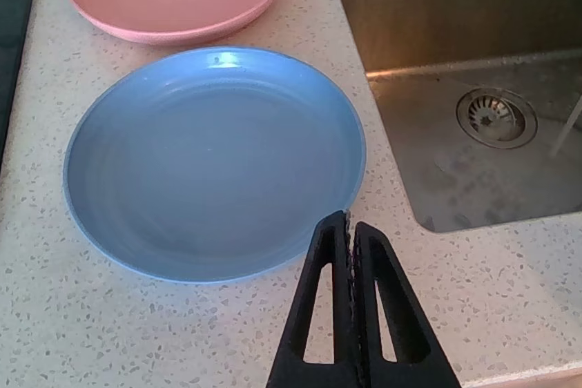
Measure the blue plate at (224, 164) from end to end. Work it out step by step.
Real size ~ 19.0 cm
Endpoints: (65, 164), (364, 164)
Size in the image = 364 - 65 = 299 px
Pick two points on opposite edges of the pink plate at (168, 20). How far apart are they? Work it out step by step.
Real size ~ 13.0 cm
Endpoints: (88, 20), (253, 20)
Size in the image = 253 - 88 = 165 px
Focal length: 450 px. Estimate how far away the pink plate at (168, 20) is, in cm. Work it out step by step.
Distance from the camera = focal length * real size / size in the image = 450 * 13.0 / 165 = 35.5 cm
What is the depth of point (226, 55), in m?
0.341
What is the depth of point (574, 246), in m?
0.301
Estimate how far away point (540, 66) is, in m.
0.688
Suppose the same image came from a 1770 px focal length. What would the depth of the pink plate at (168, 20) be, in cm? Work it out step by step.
Distance from the camera = focal length * real size / size in the image = 1770 * 13.0 / 165 = 139.5 cm
